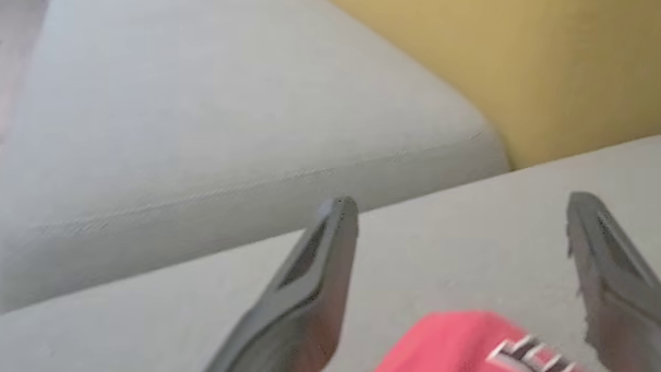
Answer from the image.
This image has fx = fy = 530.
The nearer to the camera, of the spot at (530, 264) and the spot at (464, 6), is the spot at (530, 264).
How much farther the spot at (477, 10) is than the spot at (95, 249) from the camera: 7 inches.
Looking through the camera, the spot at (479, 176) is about 25 inches away.
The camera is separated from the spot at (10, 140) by 26 inches.
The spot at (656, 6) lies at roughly 22 inches from the camera.
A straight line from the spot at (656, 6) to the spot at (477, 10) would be 9 inches long.
